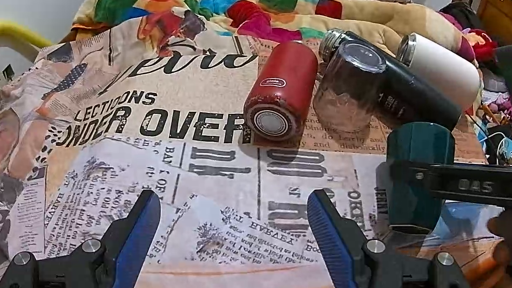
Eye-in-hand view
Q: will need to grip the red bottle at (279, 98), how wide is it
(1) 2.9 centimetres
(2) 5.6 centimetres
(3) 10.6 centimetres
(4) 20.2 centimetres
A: (2)
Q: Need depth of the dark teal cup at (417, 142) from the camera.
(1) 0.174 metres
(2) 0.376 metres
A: (1)
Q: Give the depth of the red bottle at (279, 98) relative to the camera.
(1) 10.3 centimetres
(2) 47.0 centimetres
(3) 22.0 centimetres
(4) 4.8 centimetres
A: (3)
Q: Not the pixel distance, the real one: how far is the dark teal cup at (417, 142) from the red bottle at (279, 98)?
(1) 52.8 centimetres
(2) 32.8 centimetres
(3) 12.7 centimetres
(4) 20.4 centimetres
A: (3)
